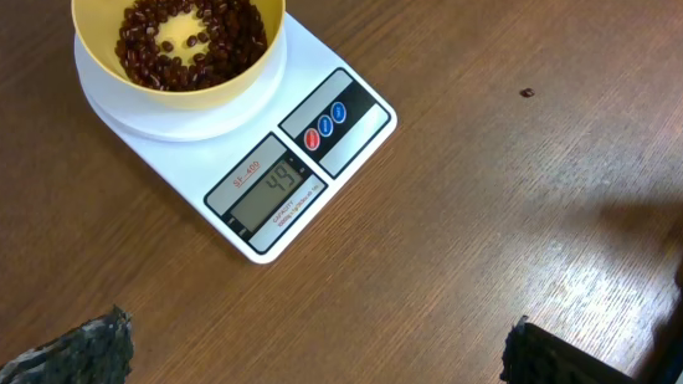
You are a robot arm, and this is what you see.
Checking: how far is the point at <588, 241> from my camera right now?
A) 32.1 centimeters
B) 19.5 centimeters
A)

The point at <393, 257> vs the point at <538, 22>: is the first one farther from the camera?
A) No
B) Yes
A)

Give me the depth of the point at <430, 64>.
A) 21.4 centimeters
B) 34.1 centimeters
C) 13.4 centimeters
B)

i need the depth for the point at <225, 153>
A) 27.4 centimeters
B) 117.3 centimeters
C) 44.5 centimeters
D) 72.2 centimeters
A)

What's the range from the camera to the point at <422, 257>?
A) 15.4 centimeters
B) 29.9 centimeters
B)

